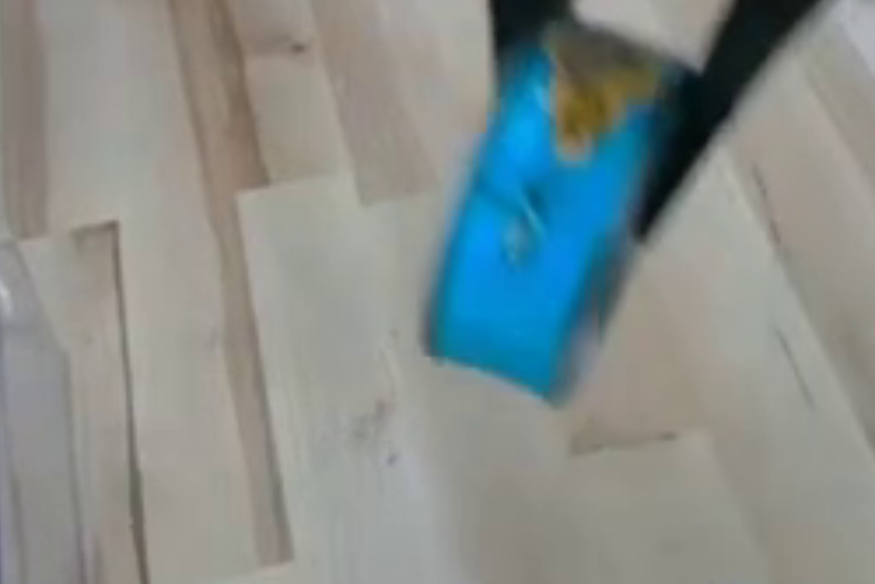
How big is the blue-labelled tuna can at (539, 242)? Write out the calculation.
Physical size: about 7.3 cm
Opposite edges: (496, 373), (608, 35)
Size in pixels = sqrt((608 - 496)^2 + (373 - 35)^2) = 356 px
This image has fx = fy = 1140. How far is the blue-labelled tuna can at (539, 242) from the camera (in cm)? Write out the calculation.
Distance from the camera = focal length * physical size / size in pixels = 1140 * 7.3 / 356 = 23.4 cm
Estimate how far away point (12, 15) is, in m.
0.482
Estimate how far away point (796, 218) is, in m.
0.398
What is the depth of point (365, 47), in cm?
46.0
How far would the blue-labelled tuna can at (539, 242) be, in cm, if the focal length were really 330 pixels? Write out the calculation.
Distance from the camera = focal length * physical size / size in pixels = 330 * 7.3 / 356 = 6.8 cm
